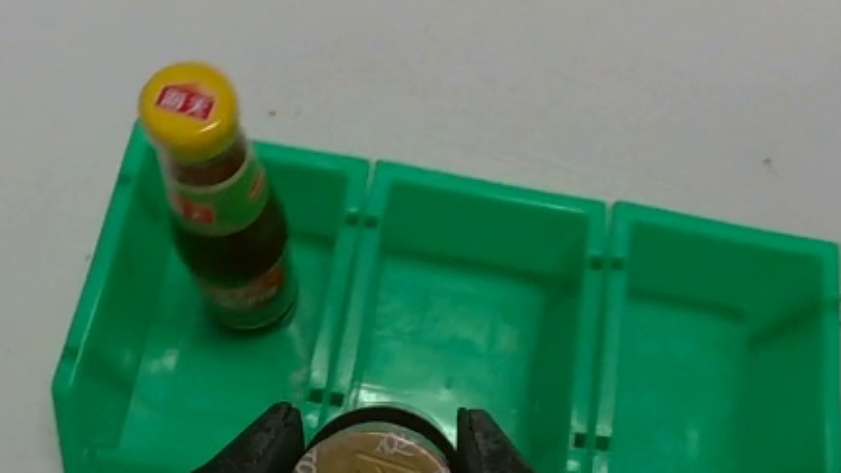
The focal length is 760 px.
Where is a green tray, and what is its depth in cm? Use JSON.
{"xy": [651, 350], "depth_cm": 44.0}
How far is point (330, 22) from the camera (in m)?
0.493
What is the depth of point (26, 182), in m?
0.445
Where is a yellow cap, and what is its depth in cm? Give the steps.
Position in the image: (188, 101)
Edges: (139, 111), (238, 111)
Size in pixels = 238 - 139 = 99 px
Actual size ≈ 3.2 cm
Distance from the camera = focal length × actual size / size in pixels = 760 × 3.2 / 99 = 24.6 cm
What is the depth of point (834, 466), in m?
0.348
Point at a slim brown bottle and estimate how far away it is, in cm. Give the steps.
Position in the image: (232, 236)
Edges: (171, 209), (268, 181)
Size in pixels = √((268 - 171)² + (209 - 181)²) = 101 px
Actual size ≈ 3.9 cm
Distance from the camera = focal length × actual size / size in pixels = 760 × 3.9 / 101 = 29.3 cm
